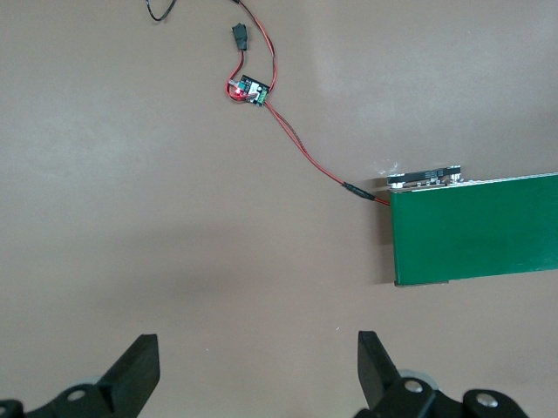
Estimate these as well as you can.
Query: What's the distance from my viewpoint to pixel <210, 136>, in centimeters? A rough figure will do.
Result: 57 centimeters
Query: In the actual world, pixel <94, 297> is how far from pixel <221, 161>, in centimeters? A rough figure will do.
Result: 35 centimeters
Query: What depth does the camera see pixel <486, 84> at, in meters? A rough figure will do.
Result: 0.54 meters
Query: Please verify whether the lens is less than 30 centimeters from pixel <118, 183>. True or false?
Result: false
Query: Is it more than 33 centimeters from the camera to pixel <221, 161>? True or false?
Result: true
